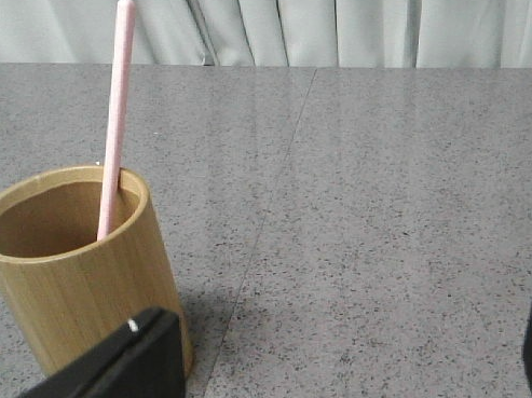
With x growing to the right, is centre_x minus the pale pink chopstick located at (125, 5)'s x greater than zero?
Yes.
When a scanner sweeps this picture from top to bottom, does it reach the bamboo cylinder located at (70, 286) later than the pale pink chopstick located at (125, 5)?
Yes.
